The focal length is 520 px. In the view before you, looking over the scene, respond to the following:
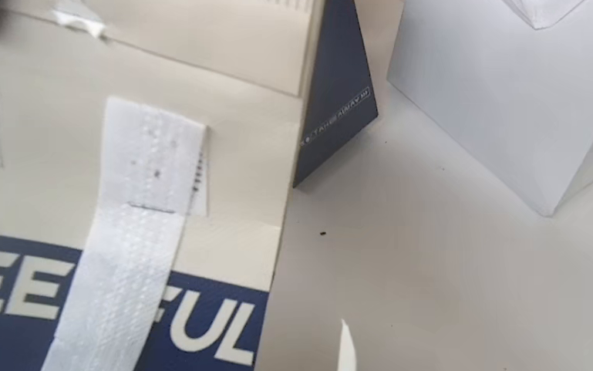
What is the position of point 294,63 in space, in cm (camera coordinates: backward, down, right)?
(-12.6, -2.6, 0.0)

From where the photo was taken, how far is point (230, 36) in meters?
0.126

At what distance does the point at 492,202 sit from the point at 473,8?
0.154m

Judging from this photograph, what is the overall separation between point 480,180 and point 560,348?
16.1cm

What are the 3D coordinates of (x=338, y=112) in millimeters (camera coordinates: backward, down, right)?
(-477, -60, 42)

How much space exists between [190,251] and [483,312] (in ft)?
0.980

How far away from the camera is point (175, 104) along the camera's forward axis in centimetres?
13.3

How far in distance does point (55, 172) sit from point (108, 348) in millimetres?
49

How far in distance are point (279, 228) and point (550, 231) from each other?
35.7cm

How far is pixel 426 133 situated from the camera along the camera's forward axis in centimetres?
50.9

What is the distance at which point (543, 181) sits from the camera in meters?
0.416

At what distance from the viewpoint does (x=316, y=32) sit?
0.405 feet

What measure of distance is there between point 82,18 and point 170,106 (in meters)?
0.029

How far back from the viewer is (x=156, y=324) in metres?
0.151

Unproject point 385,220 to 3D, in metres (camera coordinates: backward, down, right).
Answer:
(-0.445, 0.029, 0.080)

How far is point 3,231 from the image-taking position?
0.472ft

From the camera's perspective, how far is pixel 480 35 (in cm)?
43.6

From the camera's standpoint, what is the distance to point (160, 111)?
0.134 metres
